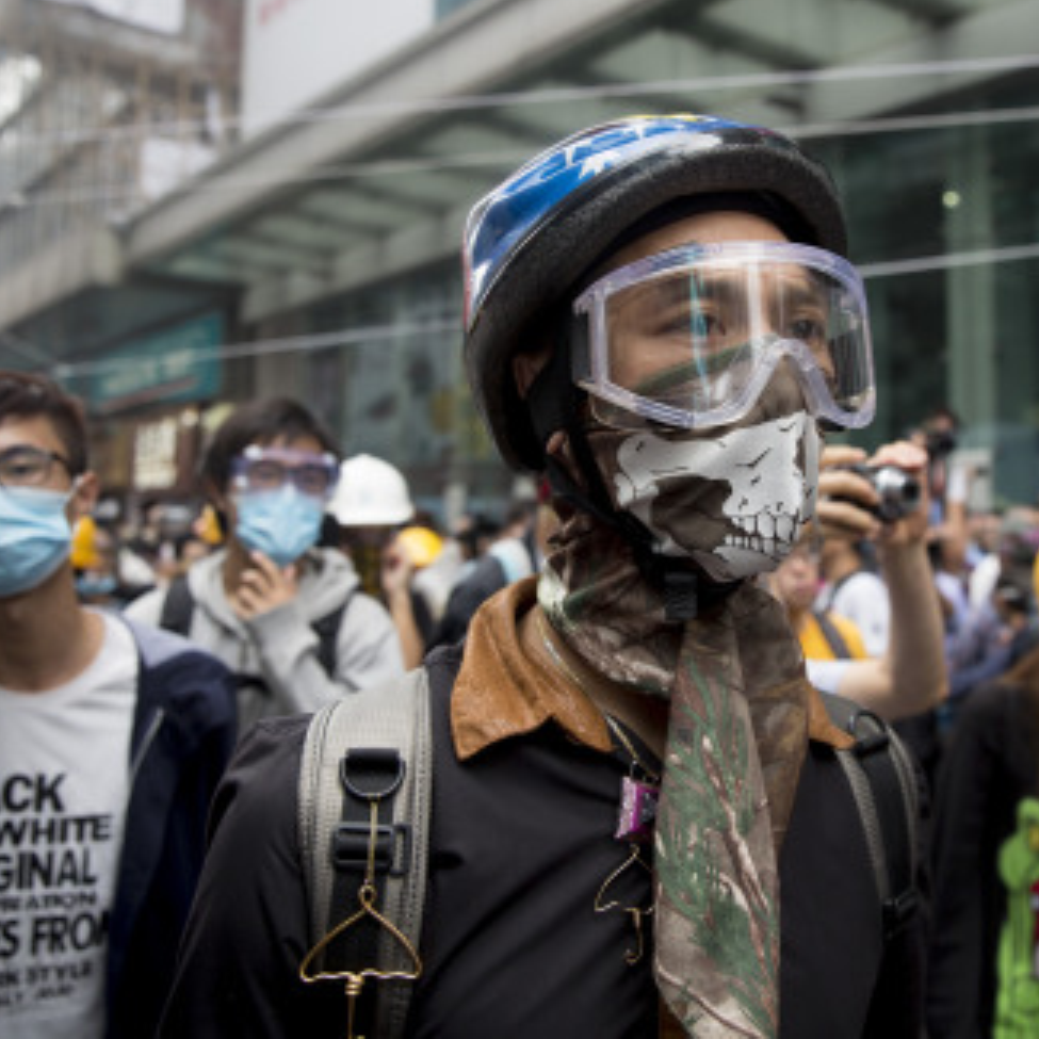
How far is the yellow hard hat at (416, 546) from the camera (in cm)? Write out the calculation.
Opposite edges: (403, 528), (435, 561)
Physical span ≈ 28.8 cm
Span in pixels = √((435 - 403)² + (561 - 528)²) = 46 px
Focal length ≈ 1150 px
Distance = focal length · physical span / span in pixels = 1150 · 28.8 / 46 = 720.0 cm
